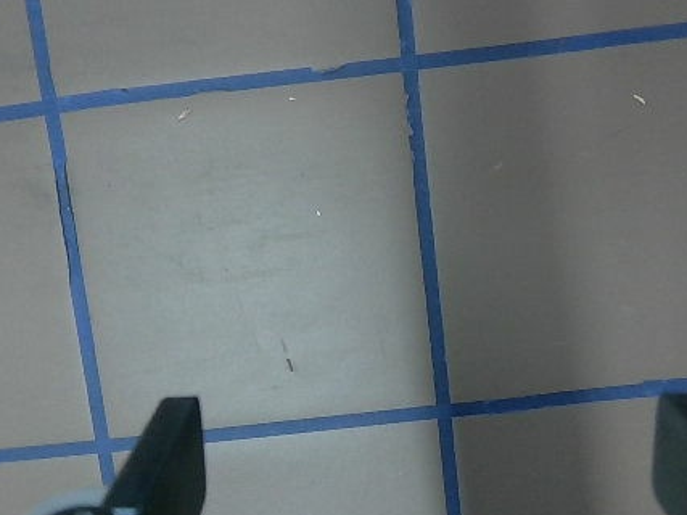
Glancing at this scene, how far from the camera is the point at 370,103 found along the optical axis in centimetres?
49.5

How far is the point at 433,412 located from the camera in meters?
0.529

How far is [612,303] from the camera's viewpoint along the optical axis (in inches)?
20.07

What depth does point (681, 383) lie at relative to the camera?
0.517 metres

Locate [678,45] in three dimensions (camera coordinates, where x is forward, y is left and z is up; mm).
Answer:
(479, -219, 138)

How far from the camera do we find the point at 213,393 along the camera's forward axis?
1.754ft

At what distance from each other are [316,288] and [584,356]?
191 millimetres

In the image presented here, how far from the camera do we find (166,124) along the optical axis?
0.504m

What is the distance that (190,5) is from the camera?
1.608ft

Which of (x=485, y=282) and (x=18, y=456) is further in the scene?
(x=18, y=456)

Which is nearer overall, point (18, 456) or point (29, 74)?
point (29, 74)

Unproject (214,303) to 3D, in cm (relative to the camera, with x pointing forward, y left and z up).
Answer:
(52.4, 8.8, -3.1)

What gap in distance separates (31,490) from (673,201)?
493 millimetres

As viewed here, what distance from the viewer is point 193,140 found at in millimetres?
505

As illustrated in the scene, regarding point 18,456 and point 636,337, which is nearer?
point 636,337

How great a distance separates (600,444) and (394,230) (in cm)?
21.0

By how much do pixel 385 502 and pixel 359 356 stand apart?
0.109 m

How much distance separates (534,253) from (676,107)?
0.134 metres

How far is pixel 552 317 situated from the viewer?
513 mm

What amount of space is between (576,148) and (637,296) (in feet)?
0.362

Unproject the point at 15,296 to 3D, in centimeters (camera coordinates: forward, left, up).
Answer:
(53.0, 22.6, -2.7)
